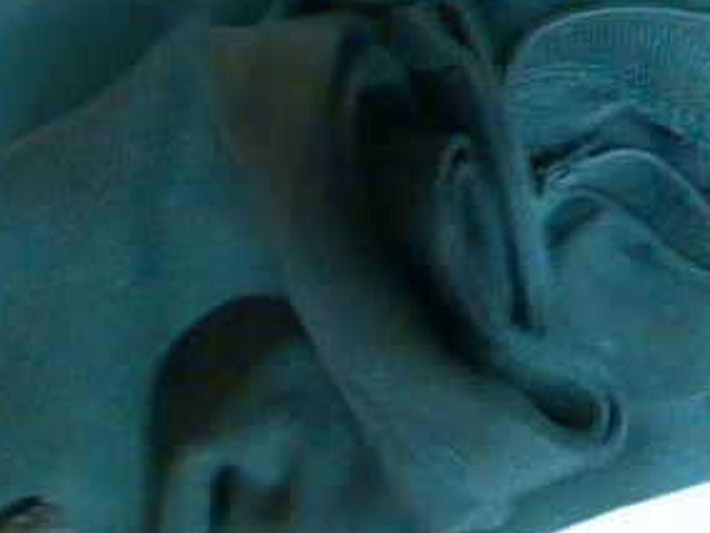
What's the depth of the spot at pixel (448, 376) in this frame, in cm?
11.5 cm
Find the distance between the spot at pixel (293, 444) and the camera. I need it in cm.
14.7 cm
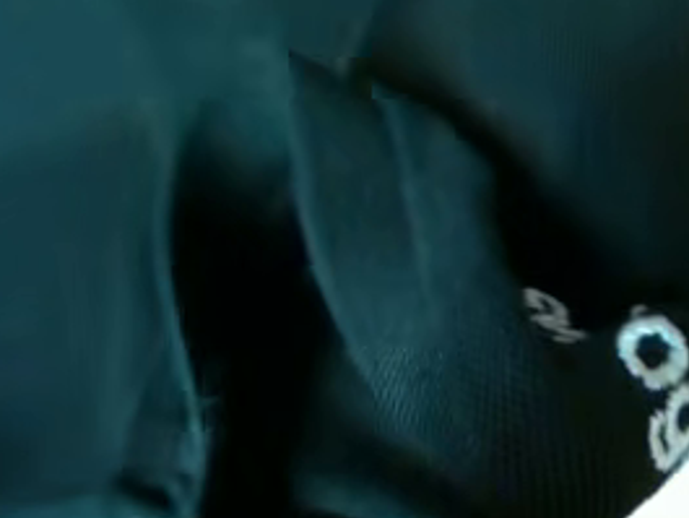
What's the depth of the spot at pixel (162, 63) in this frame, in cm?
26.3 cm
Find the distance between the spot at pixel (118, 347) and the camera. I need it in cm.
30.8 cm
